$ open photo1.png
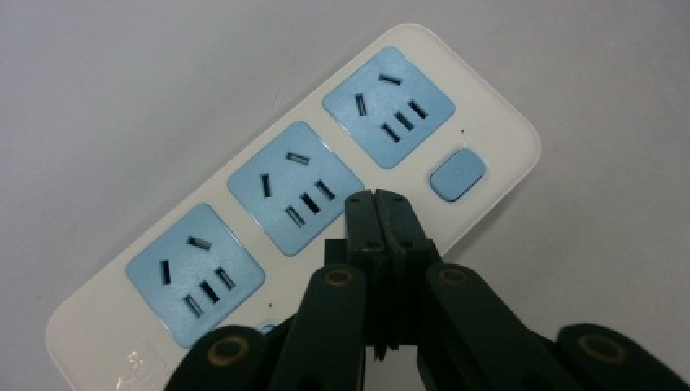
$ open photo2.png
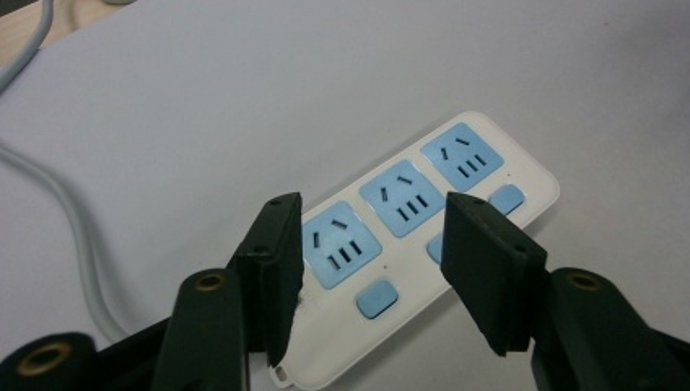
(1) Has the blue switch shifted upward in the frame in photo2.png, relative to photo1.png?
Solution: no
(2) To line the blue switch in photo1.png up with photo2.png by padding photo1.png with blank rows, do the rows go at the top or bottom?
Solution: top
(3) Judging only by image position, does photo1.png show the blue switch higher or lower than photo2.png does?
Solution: higher
